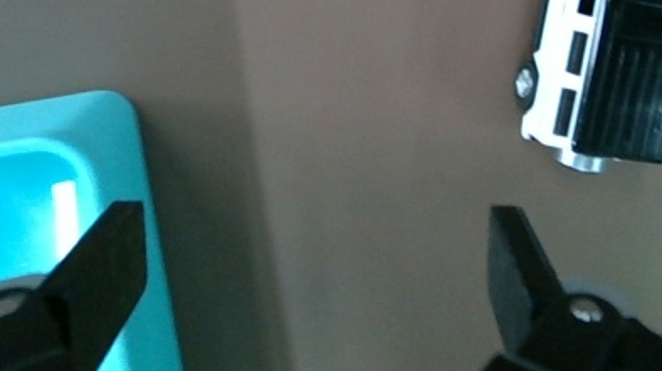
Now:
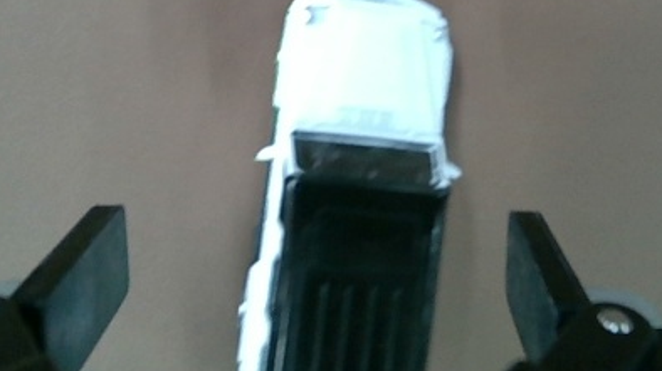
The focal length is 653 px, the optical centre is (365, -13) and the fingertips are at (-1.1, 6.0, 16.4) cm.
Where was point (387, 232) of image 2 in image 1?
out of view
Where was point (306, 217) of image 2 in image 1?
[613, 4]
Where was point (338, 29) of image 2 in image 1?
out of view
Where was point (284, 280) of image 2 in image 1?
[600, 41]
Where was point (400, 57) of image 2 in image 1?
out of view
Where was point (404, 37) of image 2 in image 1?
out of view
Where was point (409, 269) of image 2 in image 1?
out of view
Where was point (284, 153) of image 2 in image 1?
out of view
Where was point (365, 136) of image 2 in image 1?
out of view
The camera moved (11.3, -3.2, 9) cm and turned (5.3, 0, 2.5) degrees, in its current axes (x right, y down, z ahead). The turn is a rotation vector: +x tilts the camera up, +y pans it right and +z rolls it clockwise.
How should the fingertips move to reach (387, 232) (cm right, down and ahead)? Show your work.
Match in image 1: out of view, so can't triangulate
Estimated depth ≈ 16.6 cm
Right of the camera = (x − centre x) × depth / focal length = (387 − 365) × 16.6 / 653 = 0.6 cm
Down from the camera = (y − centre y) × depth / focal length = (232 − (-13)) × 16.6 / 653 = 6.2 cm
Offset = (right, down, depth) − fingertips = (0.6, 6.2, 16.6) − (-1.1, 6.0, 16.4) = (1.7, 0.2, 0.2) cm
Between the fingers? yes
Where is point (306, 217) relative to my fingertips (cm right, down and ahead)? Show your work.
Match in image 1: (613, 4)
Lens distortion: small
Corrected for the turn = (613, 4) rotated by (-5.3, 0, -2.5) degrees = (616, 54)
Parallax in x = 616 − 306 = 310 px
Pixels from centre = 616 − 365 = 251 px
Depth = (focal length × move right − pixels from centre × move ahead) / parallax = (653 × 11.3 − 251 × 9) / 310 = (7378.9 − 2259) / 310 = 5119.9 / 310 = 16.5 cm
Right of the camera = (x − centre x) × depth / focal length = (306 − 365) × 16.5 / 653 = -1.5 cm
Down from the camera = (y − centre y) × depth / focal length = (217 − (-13)) × 16.5 / 653 = 5.8 cm
Offset = (right, down, depth) − fingertips = (-1.5, 5.8, 16.5) − (-1.1, 6.0, 16.4) = (-0.4, -0.2, 0.1) cm
Between the fingers? yes
